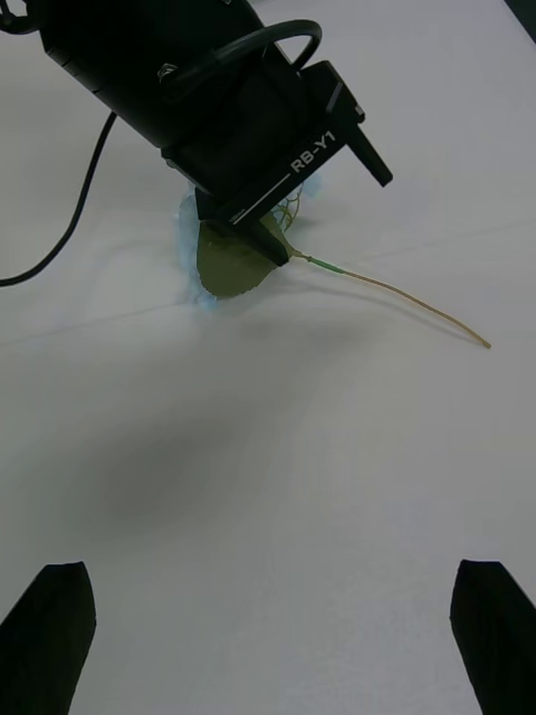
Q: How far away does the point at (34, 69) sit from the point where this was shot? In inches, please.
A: 22.0in.
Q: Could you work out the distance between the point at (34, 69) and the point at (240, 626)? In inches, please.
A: 26.6in.
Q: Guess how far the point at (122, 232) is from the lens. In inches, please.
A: 17.6in.
